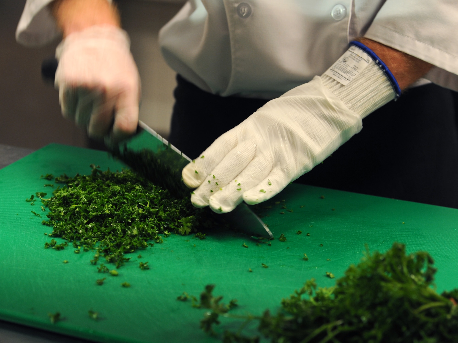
Planning a pinch grasp: is the glove label tag narrower than the 1.5 inches finger gap?
Yes.
How wide must the gripper open to fit around the chef's knife located at (x=167, y=167)? Use inches.
1.6
So how far away from us is the white knit glove located at (x=284, y=137) in this picture? Use inches.
22.0
How far off is the chef's knife located at (x=167, y=167) from whoever took this picture? Use inches.
22.5
How far is the chef's knife located at (x=167, y=167) to the white knit glove located at (x=284, y=137)? Use inches.
4.9
From the image, estimate how long the white knit glove located at (x=284, y=137) really is. Use inches.
9.2
